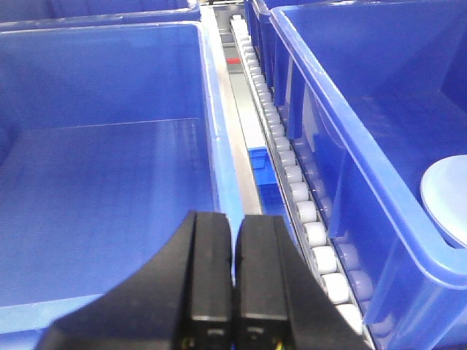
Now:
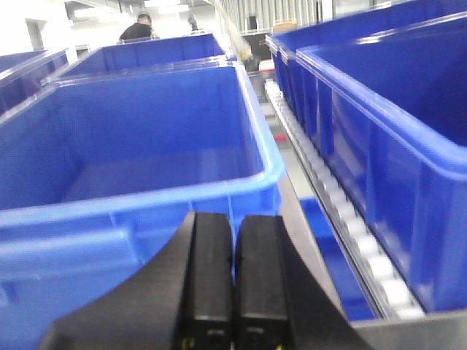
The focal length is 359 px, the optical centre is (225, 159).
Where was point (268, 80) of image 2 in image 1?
[235, 13]
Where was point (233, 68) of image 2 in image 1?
[196, 29]
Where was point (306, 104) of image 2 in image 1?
[275, 72]
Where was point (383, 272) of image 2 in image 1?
[339, 289]
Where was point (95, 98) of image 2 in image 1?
[27, 54]
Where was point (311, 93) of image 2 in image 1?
[282, 65]
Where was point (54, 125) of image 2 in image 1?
out of view
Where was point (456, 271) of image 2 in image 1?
[413, 326]
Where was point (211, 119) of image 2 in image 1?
[168, 84]
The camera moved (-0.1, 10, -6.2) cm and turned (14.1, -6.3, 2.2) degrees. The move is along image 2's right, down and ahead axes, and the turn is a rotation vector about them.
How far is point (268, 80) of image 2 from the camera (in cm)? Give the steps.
Match in image 1: (235, 13)
Lens distortion: small
Without the rotation = (235, 13) rotated by (-14.1, 6.3, -2.2) degrees = (269, 107)
Disparity in y = 107 - 80 = 27 px
Pixels from centre = 107 - 159 = -52 px
Depth = (focal length × move down - pixels from centre × move ahead) / disparity = (359 × 10 - (-52) × (-6.2)) / 27 = (3590 - 322.4) / 27 = 3267.6 / 27 = 121.0 cm
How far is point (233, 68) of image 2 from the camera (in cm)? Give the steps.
Match in image 1: (196, 29)
Lens distortion: small
Without the rotation = (196, 29) rotated by (-14.1, 6.3, -2.2) degrees = (233, 123)
Disparity in y = 123 - 68 = 55 px
Pixels from centre = 123 - 159 = -36 px
Depth = (focal length × move down - pixels from centre × move ahead) / disparity = (359 × 10 - (-36) × (-6.2)) / 55 = (3590 - 223.2) / 55 = 3366.8 / 55 = 61.2 cm
